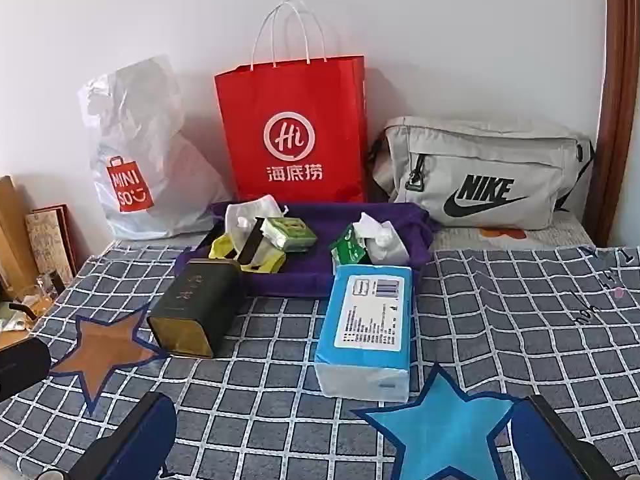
Prompt: Looking from the bottom of the picture upward, is the blue tissue pack seen later than the green packet at (349, 248)?
Response: no

Prompt: With a dark bar growing down from the image's top, would the green packet at (349, 248) stay uncovered longer than the blue tissue pack?
Response: no

